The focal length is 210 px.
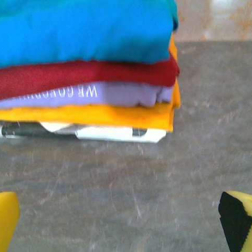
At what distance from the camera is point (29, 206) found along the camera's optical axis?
17.8 centimetres

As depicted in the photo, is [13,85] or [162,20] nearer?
[162,20]

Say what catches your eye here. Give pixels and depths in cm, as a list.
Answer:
- teal shirt (65, 31): 15.0 cm
- red shirt (54, 78): 17.9 cm

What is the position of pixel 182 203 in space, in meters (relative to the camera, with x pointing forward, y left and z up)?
(0.170, -0.046, -0.063)

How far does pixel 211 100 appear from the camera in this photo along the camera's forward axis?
270 mm

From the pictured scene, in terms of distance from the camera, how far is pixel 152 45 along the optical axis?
0.15 meters

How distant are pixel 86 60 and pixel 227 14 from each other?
0.36 meters

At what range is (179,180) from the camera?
18.6 centimetres

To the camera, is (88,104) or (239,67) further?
(239,67)

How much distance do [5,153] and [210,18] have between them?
0.43 meters

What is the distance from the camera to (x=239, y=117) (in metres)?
0.24

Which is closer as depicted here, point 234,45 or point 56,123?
point 56,123

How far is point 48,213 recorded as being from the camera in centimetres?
17.1

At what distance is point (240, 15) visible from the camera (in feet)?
1.30

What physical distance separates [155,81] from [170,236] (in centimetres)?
12.0

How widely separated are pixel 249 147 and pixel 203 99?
8.8cm

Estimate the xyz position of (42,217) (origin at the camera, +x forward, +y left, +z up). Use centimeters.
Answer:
(16.9, 7.1, -7.7)

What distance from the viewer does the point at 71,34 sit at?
150 millimetres
